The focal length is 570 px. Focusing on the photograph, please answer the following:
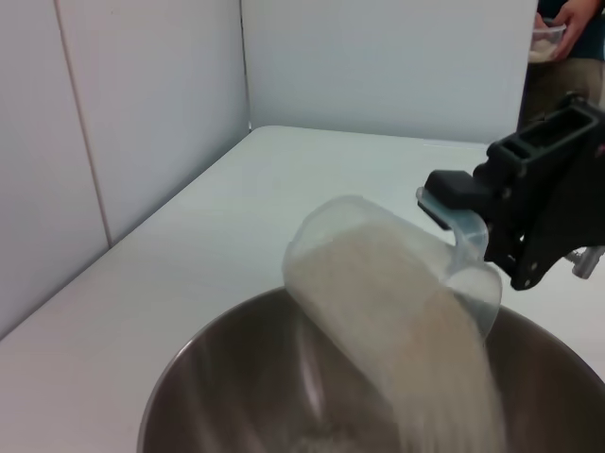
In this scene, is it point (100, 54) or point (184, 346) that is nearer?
point (184, 346)

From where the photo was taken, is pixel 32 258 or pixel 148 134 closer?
pixel 32 258

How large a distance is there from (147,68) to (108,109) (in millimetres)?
79

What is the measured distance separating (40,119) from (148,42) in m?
0.174

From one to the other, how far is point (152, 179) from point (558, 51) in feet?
2.395

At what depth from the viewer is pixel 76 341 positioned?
1.486 ft

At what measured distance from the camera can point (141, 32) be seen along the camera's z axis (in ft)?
1.907

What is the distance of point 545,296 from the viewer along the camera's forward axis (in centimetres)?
47.5

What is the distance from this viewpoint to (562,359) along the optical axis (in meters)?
0.294

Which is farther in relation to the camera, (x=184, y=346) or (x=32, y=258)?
(x=32, y=258)

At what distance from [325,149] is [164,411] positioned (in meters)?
0.543

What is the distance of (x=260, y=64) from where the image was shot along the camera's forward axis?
83.3 centimetres

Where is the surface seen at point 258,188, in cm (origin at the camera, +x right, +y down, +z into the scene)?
(-4.4, -4.8, 67.6)

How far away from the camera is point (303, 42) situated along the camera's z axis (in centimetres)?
79.5

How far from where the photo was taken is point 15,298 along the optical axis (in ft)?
1.544

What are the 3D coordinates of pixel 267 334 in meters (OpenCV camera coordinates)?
(-0.017, 0.063, 0.343)

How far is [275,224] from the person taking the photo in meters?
0.600
